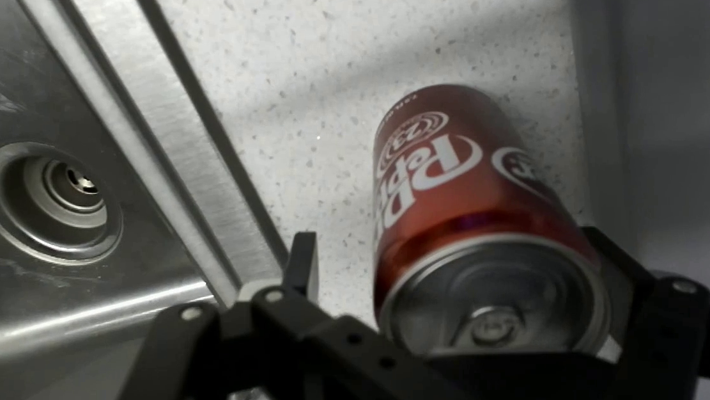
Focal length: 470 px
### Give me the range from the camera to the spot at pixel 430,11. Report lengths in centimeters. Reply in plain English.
The distance between the lens and the spot at pixel 430,11 is 17.2 centimeters.

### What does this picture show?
A red Dr Pepper can lies on a light speckled countertop beside a steel sink, with black gripper fingers in the foreground.

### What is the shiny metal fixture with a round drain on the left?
It is a stainless steel sink.

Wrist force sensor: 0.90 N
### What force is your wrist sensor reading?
My wrist force sensor reads 0.90 N.

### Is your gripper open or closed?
It's open.

